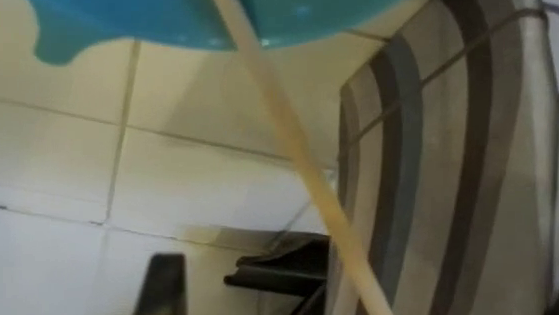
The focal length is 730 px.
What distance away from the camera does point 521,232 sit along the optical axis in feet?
0.60

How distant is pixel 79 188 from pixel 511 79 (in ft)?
0.96

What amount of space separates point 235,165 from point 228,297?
0.14 m

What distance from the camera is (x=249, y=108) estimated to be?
12.76 inches

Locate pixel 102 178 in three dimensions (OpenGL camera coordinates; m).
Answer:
(-0.101, -0.012, -0.412)

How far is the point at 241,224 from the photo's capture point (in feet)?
1.49

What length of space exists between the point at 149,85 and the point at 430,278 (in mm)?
157

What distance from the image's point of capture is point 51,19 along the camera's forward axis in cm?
15.7

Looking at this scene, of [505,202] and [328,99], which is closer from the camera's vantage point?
[505,202]

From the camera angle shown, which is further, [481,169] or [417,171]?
[417,171]

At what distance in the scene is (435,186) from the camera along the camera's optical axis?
0.22 metres

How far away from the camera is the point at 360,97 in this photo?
279 millimetres

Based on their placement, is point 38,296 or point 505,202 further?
point 38,296

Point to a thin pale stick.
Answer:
(293, 136)

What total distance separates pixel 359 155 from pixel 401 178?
33 mm

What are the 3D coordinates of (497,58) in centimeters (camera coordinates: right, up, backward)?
(6.0, 2.7, -20.7)

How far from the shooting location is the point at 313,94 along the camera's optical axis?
1.013 ft

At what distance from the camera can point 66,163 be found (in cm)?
39.8
